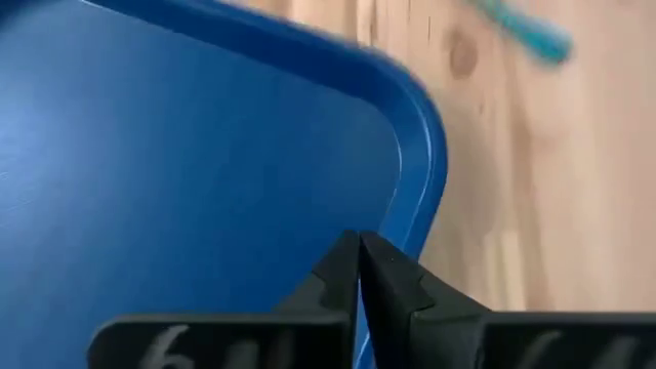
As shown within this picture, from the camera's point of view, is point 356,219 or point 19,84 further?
point 19,84

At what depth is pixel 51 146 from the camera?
217mm

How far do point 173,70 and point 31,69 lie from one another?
0.105 m

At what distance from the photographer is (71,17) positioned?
0.779ft

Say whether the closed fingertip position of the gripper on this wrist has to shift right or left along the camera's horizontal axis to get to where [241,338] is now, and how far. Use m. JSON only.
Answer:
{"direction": "left", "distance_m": 0.020}

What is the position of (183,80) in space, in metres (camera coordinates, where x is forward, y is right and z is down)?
(0.220, -0.098, -0.071)

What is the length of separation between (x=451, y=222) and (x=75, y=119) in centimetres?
25.1

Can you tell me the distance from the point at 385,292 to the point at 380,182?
0.422 feet

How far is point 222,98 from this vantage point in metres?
0.215

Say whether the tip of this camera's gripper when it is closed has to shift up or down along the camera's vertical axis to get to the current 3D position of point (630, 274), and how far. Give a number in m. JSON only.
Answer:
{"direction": "down", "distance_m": 0.028}

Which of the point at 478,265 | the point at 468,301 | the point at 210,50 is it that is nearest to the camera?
the point at 468,301

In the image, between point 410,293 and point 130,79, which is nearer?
point 410,293

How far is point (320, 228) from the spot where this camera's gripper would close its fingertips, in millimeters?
86

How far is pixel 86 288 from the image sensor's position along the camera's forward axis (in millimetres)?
197

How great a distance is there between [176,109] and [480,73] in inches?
7.68

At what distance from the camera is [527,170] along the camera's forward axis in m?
0.192

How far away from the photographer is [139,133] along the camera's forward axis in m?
0.214

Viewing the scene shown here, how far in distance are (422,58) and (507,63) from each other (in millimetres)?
52

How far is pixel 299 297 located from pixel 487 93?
0.190 meters

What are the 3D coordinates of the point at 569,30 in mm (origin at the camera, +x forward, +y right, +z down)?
(205, 149, -98)

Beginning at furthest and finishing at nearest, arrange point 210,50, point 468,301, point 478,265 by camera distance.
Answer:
1. point 210,50
2. point 478,265
3. point 468,301

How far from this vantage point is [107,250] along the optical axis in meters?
0.200

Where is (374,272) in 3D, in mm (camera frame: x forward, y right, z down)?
(79, 11, 20)

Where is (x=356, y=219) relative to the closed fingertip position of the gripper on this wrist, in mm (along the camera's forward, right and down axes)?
(84, 5, 0)

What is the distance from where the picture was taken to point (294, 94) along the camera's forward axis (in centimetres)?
21.2

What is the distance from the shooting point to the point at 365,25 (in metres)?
0.218

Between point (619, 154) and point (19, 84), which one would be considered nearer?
point (619, 154)
